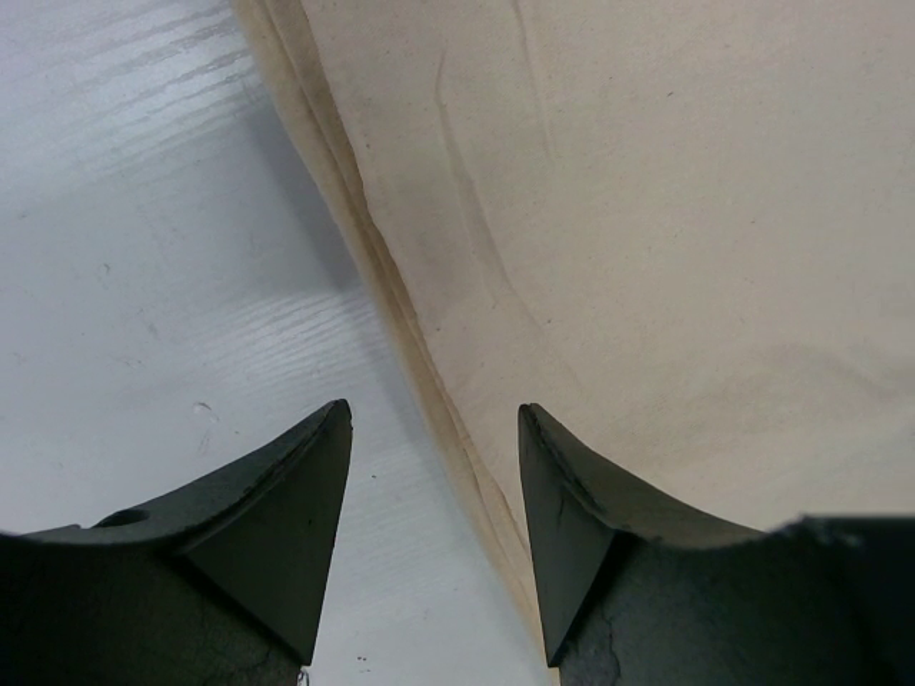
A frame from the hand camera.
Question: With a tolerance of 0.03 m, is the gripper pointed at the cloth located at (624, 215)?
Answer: No.

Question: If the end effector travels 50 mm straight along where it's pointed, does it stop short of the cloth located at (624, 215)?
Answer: Yes.

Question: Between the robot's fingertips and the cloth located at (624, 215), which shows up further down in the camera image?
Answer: The robot's fingertips.

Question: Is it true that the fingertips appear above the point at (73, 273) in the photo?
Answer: No.

